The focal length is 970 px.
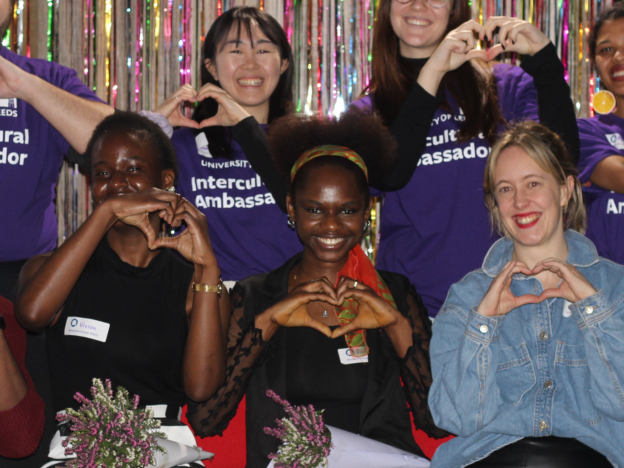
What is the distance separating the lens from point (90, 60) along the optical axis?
435 centimetres

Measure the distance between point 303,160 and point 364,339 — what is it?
558mm

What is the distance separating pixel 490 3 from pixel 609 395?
2.55 meters

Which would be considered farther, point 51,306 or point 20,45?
point 20,45

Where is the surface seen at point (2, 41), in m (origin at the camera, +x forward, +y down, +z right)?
(4.28, -0.85, -1.37)

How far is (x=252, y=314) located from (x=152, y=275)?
0.31 m

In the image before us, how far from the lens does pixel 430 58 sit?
3.15 m

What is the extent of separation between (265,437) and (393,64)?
4.54ft

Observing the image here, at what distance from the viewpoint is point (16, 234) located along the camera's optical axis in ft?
10.6

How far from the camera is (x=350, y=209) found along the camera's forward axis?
2.80m

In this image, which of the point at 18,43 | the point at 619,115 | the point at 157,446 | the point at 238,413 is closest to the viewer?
the point at 157,446

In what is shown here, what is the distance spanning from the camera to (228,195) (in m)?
3.41

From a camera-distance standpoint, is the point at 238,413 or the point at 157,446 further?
the point at 238,413

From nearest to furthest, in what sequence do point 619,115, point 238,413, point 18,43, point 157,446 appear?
point 157,446, point 238,413, point 619,115, point 18,43

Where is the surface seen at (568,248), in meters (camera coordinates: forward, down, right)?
(2.69, 0.04, 0.70)

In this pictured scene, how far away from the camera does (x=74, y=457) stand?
8.24ft

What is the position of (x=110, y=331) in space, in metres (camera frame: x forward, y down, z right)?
(2.69, 0.27, -0.56)

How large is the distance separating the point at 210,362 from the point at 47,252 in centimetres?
80

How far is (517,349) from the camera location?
2.60 meters

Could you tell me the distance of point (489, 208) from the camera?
278 centimetres

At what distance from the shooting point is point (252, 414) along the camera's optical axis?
2775 mm

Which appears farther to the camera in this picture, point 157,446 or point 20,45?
point 20,45

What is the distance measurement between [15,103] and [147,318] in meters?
1.08
